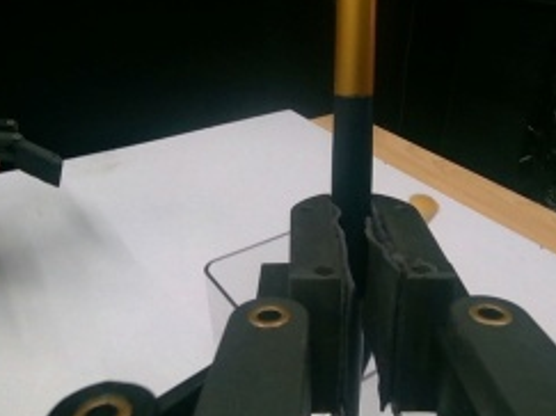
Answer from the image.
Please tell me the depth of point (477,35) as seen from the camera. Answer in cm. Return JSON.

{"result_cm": 149.6}

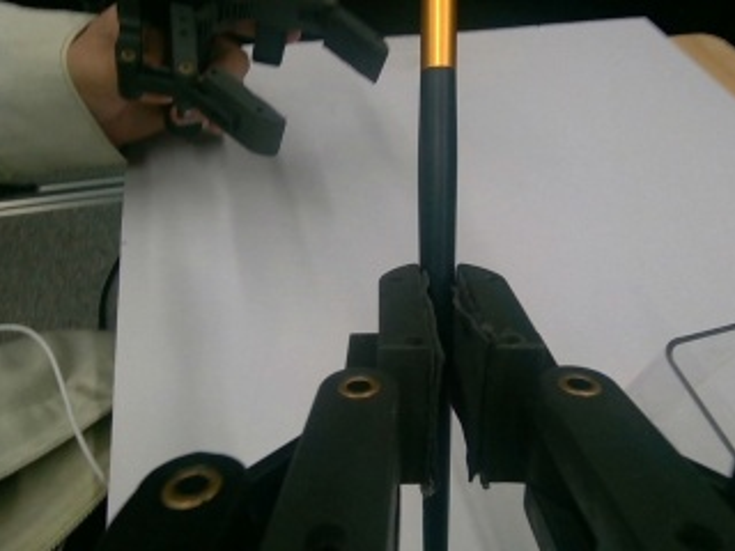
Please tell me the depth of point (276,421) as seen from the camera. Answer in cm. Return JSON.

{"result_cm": 23.5}

